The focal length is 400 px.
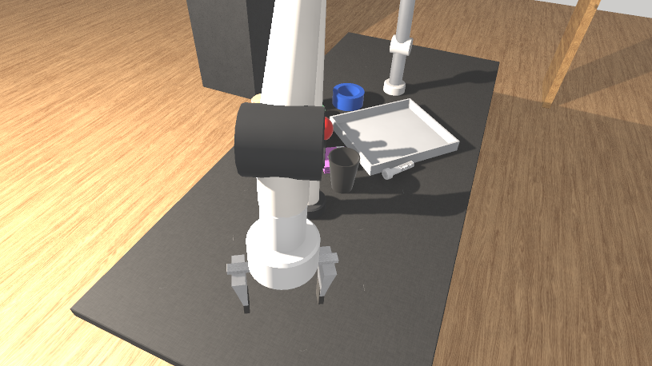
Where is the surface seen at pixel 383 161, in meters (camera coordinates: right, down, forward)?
(0.169, -0.065, 1.161)

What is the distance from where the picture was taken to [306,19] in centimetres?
39.1

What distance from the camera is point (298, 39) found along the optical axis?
1.227 ft

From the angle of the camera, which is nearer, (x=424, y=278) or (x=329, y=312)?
(x=329, y=312)

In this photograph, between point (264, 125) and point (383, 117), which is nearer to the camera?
point (264, 125)

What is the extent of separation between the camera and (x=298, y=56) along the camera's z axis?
1.199 ft

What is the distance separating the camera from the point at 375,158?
1168 mm

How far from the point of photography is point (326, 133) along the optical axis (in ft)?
3.88

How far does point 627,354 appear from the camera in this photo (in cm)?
153.4

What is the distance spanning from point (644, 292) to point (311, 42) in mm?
2051

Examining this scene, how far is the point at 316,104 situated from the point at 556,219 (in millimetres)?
1764

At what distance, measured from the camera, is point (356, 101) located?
1.34 metres

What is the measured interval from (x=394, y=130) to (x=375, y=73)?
1.306 ft

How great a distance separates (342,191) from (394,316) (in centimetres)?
36.4

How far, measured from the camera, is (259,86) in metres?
2.79

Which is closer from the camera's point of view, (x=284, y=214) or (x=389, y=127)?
(x=284, y=214)

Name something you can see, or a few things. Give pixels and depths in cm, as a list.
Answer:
- bolt (397, 169): 110.3 cm
- cup (343, 173): 99.8 cm
- tray (393, 135): 125.7 cm

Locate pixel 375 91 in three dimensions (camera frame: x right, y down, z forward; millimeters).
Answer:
(183, -339, 1464)
